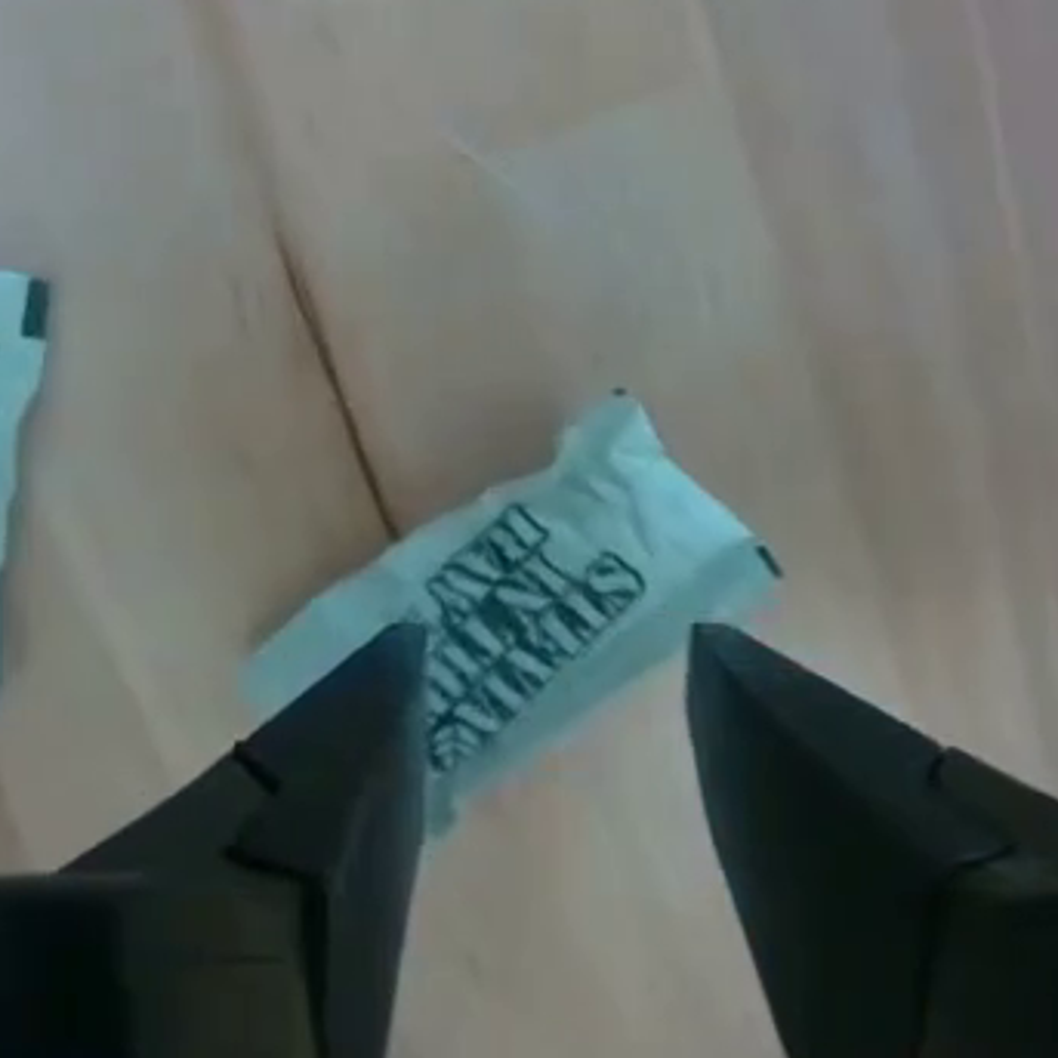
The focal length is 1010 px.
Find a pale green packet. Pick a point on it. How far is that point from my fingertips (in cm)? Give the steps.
Where the fingertips would meet: at (582, 678), depth ≈ 10.9 cm
Pale green packet: at (562, 578), depth ≈ 10.8 cm
Ahead = object depth − fingertip depth = 10.8 − 10.9 = -0.1 cm
Right of the fingertips ≈ -0.2 cm
Down from the fingertips ≈ -1.1 cm
Distance = √(ahead² + right² + down²) = √((-0.1)² + (-0.2)² + (-1.1)²) = 1.1 cm
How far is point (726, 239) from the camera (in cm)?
10.5
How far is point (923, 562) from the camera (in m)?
0.11
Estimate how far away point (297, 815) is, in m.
0.07
